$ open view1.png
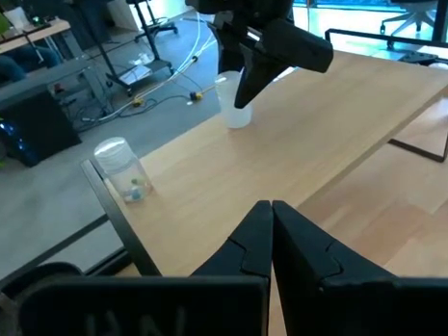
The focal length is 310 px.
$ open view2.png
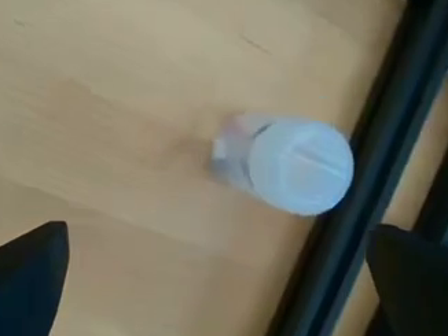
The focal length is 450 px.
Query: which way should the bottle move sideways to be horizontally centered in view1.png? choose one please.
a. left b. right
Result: b
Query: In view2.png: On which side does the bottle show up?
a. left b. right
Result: b
